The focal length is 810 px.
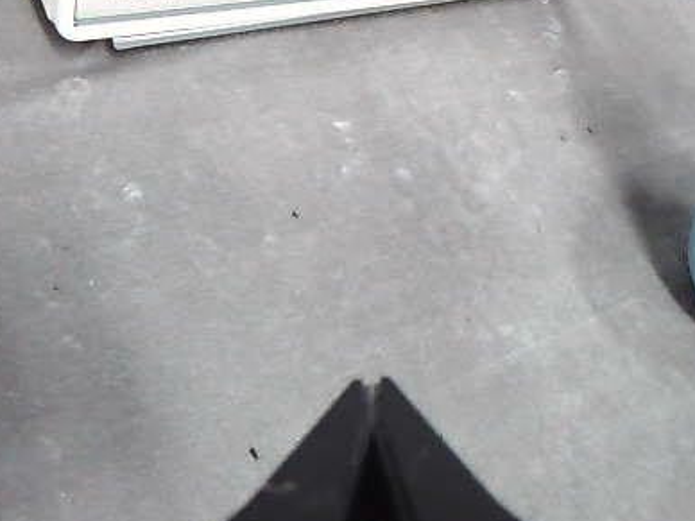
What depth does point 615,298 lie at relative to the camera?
0.458m

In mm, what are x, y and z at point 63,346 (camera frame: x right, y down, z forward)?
(-119, 36, 350)

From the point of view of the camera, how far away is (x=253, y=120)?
0.438m

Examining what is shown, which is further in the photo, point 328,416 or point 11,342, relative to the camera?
point 11,342

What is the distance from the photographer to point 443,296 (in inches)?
16.63

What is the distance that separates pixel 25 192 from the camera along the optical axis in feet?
1.239

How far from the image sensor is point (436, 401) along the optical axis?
39.2cm

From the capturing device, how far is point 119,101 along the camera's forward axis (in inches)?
16.40

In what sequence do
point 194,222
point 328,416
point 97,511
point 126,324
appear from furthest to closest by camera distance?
point 194,222 → point 126,324 → point 97,511 → point 328,416

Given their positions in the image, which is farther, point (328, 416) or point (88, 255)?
point (88, 255)

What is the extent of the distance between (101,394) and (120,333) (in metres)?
0.028

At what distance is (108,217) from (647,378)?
290mm

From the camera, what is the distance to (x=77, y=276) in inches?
14.43

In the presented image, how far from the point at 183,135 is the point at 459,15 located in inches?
8.65

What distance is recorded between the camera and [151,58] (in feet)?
1.430

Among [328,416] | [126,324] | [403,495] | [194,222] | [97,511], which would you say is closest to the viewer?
[403,495]

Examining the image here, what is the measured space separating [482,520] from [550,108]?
1.536 feet

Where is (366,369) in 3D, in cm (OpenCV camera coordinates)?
(0.9, 5.2, 38.9)

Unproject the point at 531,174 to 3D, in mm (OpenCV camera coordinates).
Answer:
(110, -52, 483)

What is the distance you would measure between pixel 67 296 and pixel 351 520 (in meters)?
0.290

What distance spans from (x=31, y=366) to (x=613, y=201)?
0.339m

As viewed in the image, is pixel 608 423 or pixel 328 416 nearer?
pixel 328 416

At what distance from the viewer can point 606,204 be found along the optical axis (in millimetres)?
492
